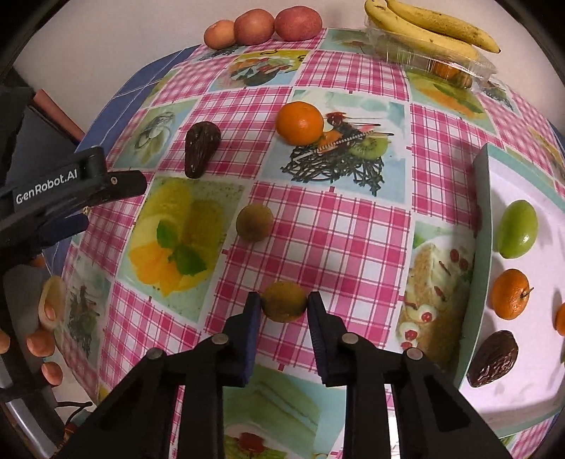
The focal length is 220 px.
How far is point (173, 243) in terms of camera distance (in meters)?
0.168

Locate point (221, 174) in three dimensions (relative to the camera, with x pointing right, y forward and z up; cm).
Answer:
(-5.2, 17.8, 6.0)

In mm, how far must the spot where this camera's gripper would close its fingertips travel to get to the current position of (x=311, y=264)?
31

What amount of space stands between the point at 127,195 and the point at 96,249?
0.513 feet

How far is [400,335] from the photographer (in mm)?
116

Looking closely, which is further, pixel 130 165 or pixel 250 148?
pixel 130 165

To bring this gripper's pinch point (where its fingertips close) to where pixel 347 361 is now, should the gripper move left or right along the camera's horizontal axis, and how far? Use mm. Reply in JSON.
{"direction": "right", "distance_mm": 23}

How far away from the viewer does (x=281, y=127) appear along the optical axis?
0.496ft

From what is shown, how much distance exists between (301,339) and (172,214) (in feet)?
0.491

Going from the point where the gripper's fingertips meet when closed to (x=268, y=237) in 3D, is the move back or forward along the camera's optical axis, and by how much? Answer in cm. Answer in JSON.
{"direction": "forward", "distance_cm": 2.3}

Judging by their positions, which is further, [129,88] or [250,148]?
[129,88]

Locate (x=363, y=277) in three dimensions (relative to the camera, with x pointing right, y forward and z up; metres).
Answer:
(0.053, 0.132, -0.023)

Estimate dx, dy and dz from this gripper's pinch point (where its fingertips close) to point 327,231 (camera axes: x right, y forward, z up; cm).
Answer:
(3.0, 1.6, 4.4)

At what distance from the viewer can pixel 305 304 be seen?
0.118 meters

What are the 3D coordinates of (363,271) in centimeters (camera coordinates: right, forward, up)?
(5.3, 13.3, -1.9)

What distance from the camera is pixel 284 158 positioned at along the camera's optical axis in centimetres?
16.9

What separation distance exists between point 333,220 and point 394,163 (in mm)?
73

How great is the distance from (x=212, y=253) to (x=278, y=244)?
0.169 feet

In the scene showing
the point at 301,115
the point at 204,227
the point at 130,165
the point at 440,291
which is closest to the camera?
the point at 440,291

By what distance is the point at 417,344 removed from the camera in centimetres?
11.1

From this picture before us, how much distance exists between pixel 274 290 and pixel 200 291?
0.066 meters

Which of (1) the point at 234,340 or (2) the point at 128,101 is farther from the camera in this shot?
(2) the point at 128,101

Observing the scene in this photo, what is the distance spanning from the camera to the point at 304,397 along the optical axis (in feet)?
0.381

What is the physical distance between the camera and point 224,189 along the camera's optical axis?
0.565 ft

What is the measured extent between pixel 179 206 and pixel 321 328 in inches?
6.23

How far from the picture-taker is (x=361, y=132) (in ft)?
0.530

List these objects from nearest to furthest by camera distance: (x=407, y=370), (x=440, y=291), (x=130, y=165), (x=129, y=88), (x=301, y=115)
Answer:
(x=407, y=370)
(x=440, y=291)
(x=301, y=115)
(x=130, y=165)
(x=129, y=88)
